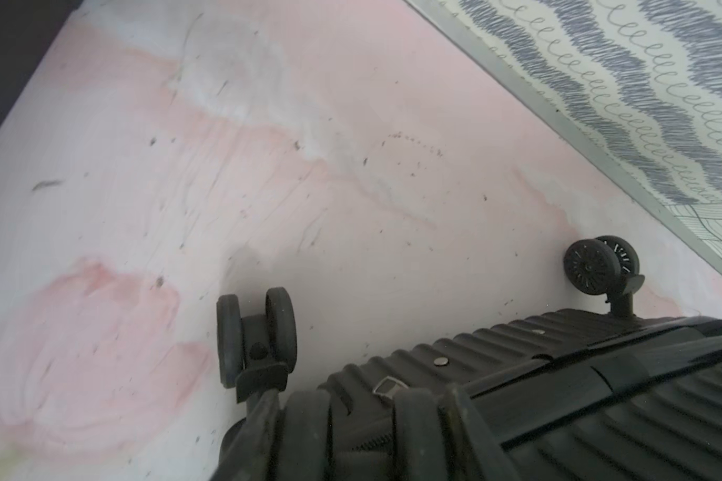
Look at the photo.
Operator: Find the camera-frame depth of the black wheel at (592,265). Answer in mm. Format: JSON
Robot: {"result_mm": 332}
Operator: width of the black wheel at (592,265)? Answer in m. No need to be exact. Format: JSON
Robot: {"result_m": 0.05}
